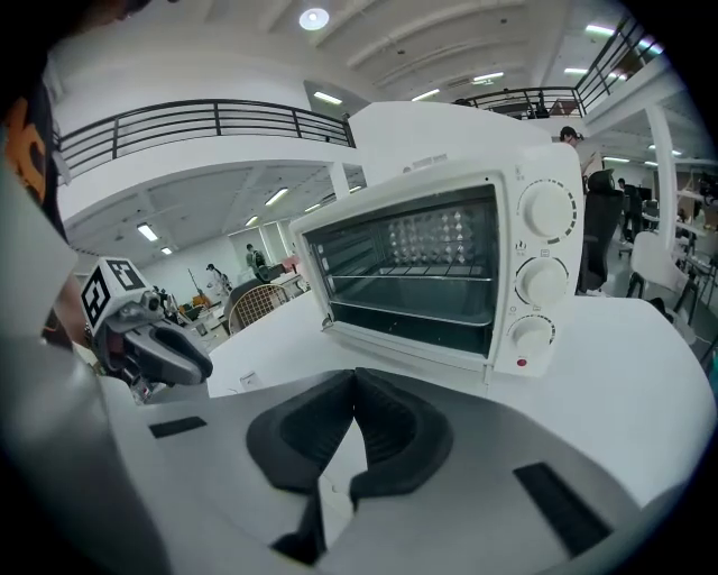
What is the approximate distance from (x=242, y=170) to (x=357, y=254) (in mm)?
3350

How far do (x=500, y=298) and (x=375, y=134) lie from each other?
4333 mm

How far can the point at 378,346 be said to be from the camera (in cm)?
31.6

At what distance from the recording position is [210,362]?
0.771 feet

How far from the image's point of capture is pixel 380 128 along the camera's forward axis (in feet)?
9.318

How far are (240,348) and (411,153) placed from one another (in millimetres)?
4044

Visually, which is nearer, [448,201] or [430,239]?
[448,201]

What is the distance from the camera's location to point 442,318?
216 millimetres

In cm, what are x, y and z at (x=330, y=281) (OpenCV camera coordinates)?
(-6.0, -0.9, 38.0)

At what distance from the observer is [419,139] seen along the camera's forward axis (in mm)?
2657

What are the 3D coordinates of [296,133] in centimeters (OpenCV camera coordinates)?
(-117.0, -295.4, 253.3)

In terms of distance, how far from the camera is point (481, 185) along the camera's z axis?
0.403ft

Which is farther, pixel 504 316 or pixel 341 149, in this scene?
pixel 341 149

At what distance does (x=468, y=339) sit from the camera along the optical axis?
0.223 metres

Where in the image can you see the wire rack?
(421, 272)

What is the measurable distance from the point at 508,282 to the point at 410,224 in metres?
0.316

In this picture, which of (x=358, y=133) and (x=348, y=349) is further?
(x=358, y=133)

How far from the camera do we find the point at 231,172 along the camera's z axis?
7.219 ft
